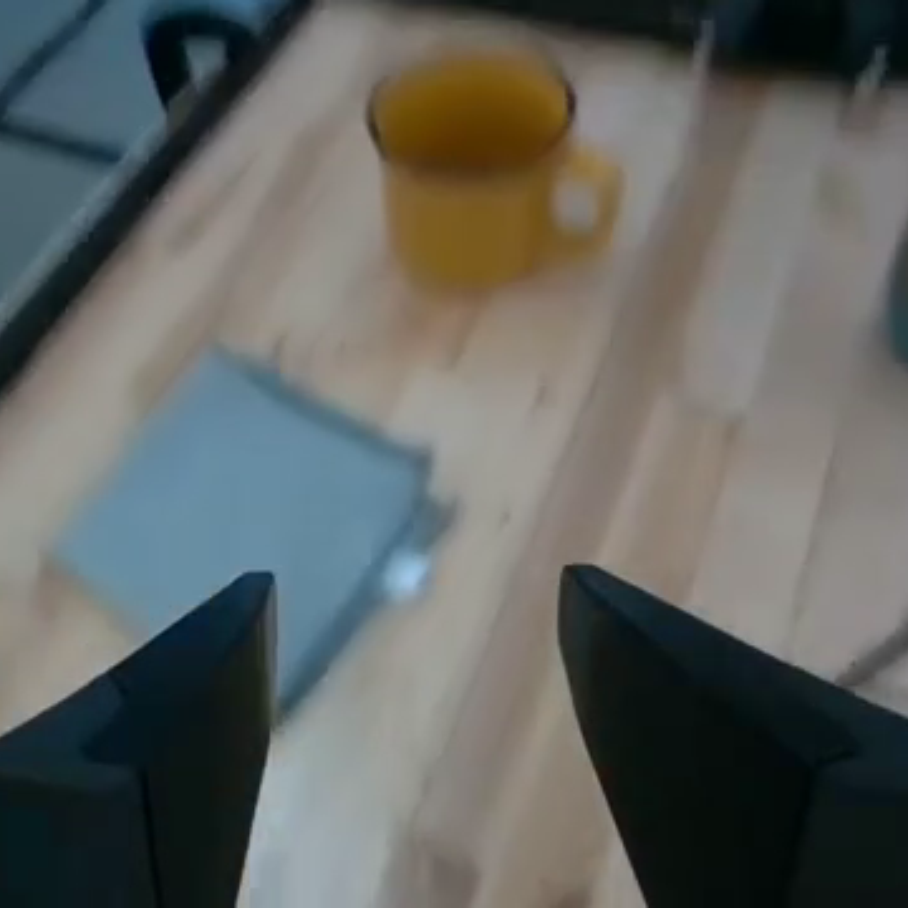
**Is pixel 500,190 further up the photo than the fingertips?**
yes

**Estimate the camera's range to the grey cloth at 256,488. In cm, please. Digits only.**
42.9

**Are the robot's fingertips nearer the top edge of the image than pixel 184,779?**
yes

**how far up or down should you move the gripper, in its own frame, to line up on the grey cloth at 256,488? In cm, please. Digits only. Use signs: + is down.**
10.3

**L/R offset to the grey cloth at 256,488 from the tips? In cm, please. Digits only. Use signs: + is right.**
-5.4

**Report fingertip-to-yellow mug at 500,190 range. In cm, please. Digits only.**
36.6

